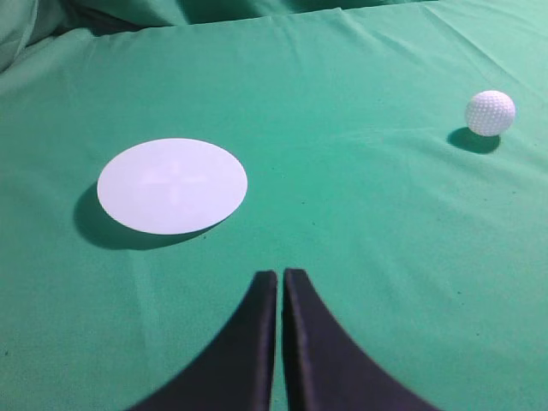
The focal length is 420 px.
What's the lateral misalignment of the flat white round plate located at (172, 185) relative to the jaws, in centimeters? No need to be exact. Just the number. Count right as positive. -9
Robot self-check: advance 30 cm in gripper direction; still short of the flat white round plate? no
